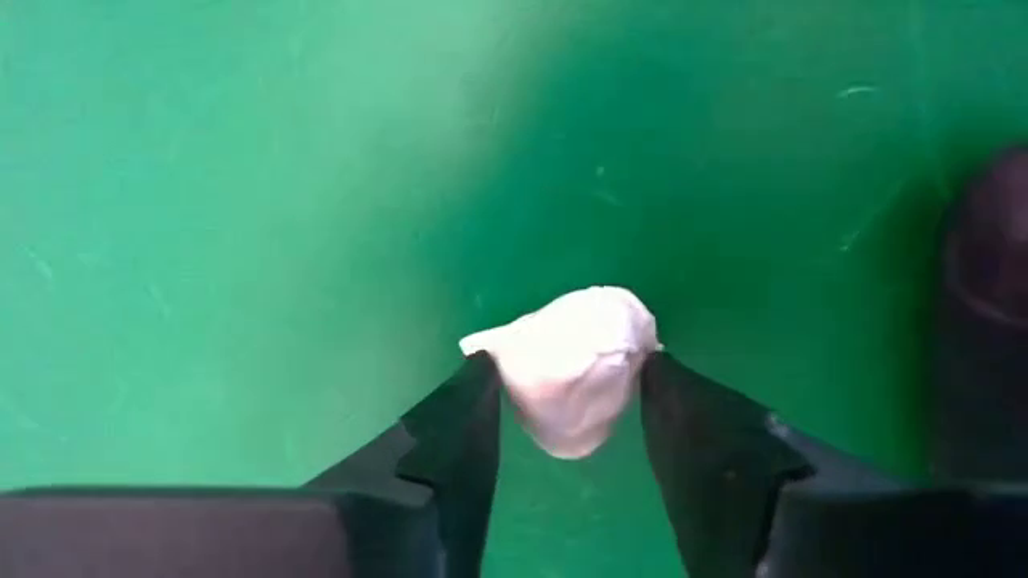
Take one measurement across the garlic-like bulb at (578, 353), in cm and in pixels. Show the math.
Physical size ≈ 3.3 cm
Opposite edges: (516, 404), (641, 303)
Size in pixels = √((641 − 516)² + (404 − 303)²) = 161 px
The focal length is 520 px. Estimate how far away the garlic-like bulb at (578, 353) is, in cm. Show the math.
Depth = focal length × physical size / size in pixels = 520 × 3.3 / 161 = 10.7 cm
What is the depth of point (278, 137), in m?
0.108
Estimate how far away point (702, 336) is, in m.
0.118
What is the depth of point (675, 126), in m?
0.103
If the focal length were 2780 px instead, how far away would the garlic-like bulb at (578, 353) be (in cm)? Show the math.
Depth = focal length × physical size / size in pixels = 2780 × 3.3 / 161 = 57.0 cm
